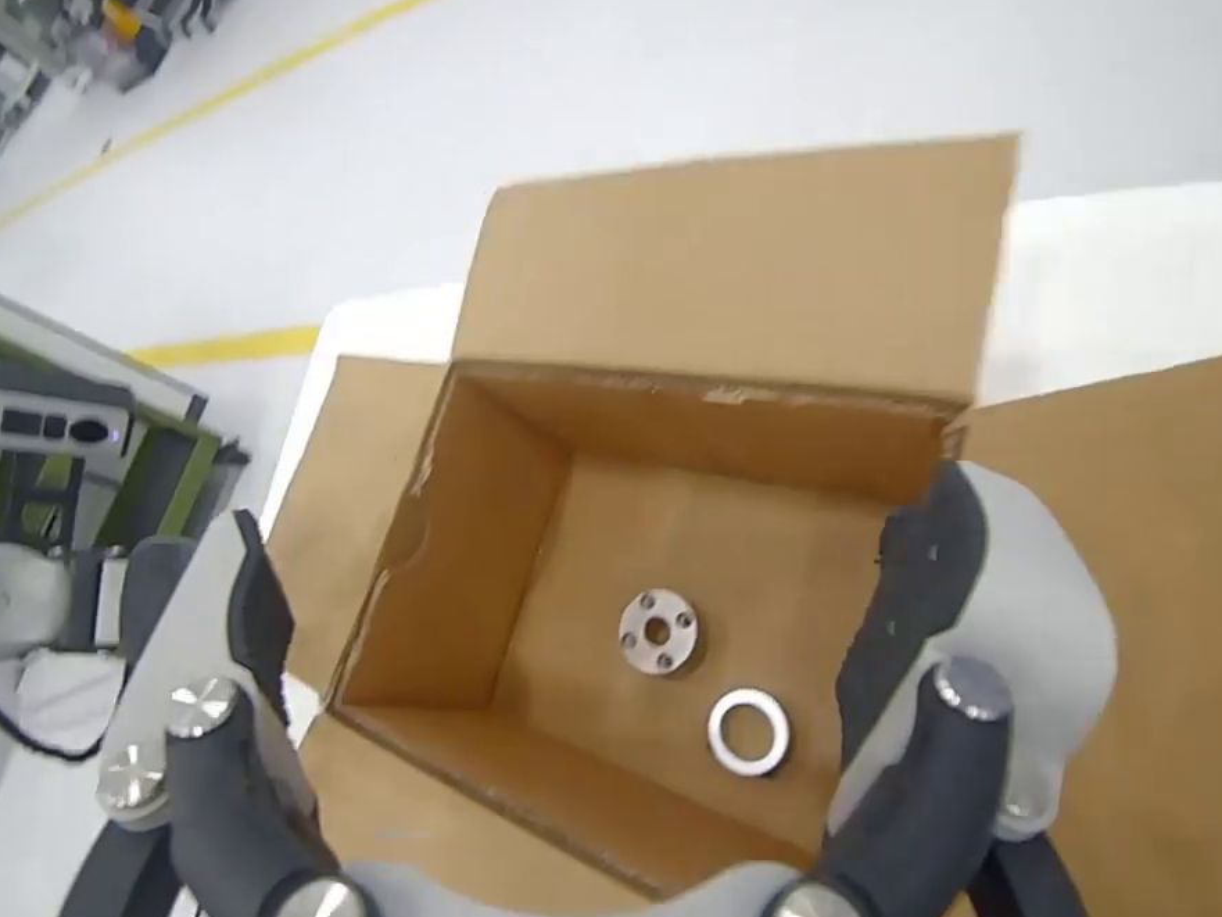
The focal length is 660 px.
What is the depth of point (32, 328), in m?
1.57
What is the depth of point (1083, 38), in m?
1.16
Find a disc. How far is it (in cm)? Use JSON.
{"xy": [662, 634], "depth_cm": 46.0}
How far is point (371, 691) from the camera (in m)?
0.41
